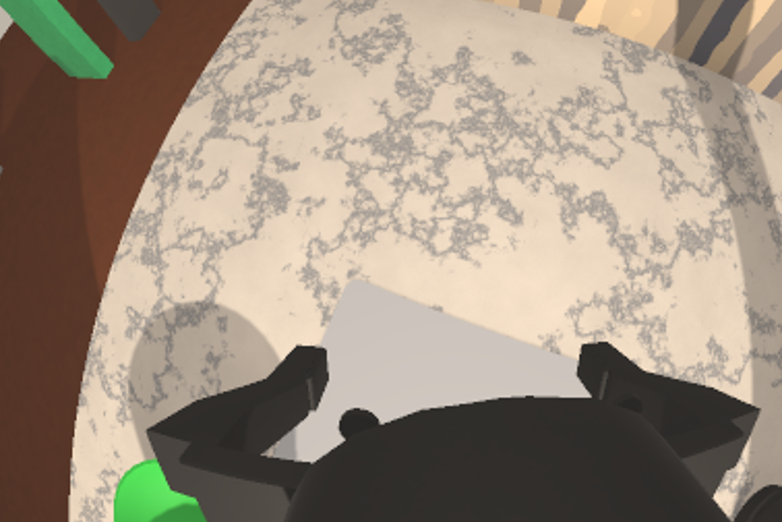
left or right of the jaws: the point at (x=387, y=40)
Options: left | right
left
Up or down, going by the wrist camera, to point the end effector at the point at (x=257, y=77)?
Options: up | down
up
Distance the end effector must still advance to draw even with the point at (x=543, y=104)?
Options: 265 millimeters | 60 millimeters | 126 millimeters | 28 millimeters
265 millimeters
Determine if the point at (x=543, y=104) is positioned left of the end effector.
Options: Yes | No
No
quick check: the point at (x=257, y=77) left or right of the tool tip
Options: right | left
left
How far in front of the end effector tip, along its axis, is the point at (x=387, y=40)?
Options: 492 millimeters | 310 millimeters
310 millimeters
